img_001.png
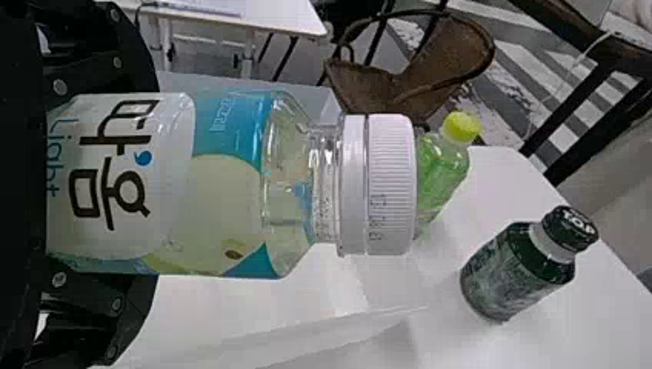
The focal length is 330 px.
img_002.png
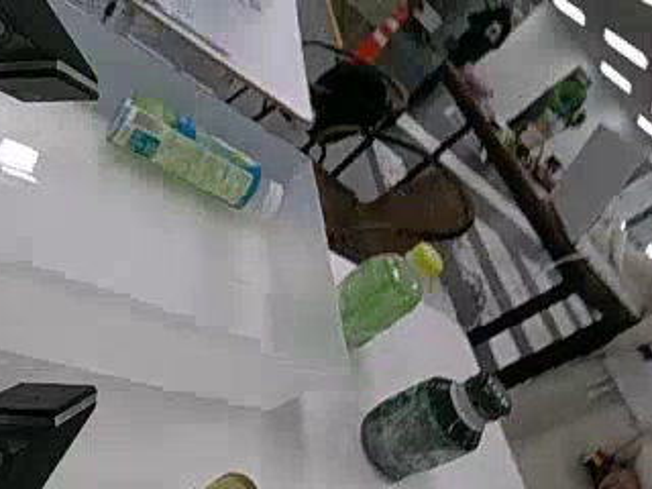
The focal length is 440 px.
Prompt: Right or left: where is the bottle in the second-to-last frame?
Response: Right.

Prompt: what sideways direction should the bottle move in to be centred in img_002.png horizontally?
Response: Right.

